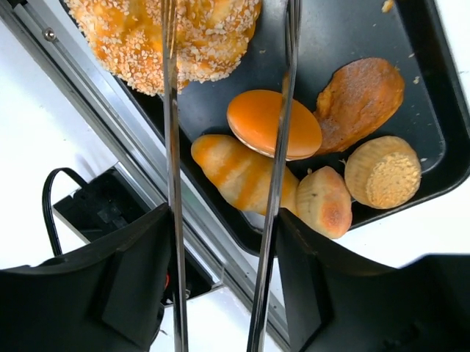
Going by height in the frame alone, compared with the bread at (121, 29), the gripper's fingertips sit lower.
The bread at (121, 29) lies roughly 0.136 meters from the fingertips.
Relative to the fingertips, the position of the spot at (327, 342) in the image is lower.
